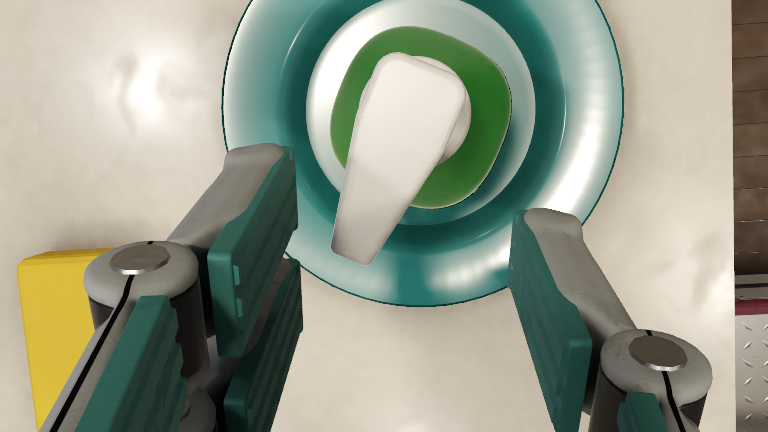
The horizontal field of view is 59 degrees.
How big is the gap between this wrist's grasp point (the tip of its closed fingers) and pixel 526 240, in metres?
0.03

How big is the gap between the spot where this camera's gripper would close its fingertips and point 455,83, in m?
0.05

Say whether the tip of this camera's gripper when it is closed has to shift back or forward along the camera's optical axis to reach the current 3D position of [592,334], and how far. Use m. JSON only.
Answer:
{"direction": "back", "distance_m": 0.025}

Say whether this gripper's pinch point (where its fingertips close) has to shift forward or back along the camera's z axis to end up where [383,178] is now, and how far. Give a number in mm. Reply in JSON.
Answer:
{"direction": "forward", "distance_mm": 25}

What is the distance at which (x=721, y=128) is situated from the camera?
0.33 m

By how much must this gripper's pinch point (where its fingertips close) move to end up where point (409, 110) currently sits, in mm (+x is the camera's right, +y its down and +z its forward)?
(2, -37, 22)

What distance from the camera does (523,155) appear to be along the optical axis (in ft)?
1.10

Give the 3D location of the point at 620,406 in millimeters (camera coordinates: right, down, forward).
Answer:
(31, 25, 91)

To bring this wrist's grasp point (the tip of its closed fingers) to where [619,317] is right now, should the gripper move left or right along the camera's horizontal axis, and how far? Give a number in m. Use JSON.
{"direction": "right", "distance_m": 0.033}

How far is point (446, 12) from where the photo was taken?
0.33m

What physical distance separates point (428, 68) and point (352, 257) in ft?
0.15

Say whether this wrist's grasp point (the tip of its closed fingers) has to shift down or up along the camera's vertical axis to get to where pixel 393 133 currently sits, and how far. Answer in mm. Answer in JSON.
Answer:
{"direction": "up", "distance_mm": 32}

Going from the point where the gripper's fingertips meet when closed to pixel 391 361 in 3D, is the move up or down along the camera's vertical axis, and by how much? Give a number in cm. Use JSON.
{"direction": "down", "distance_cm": 6.3}

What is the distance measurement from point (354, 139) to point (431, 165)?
19 mm

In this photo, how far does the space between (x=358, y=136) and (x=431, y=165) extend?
18 millimetres

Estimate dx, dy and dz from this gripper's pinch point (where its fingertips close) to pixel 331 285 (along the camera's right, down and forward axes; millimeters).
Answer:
(-29, 20, 202)

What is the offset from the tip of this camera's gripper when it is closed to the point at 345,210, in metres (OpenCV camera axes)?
(-0.013, -0.015, 0.026)

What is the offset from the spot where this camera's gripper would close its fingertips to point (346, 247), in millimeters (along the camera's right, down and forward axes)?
(-13, -6, 27)

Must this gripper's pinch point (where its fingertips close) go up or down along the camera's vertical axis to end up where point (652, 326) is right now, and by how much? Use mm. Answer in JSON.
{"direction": "down", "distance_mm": 42}

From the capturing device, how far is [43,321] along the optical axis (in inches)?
13.31
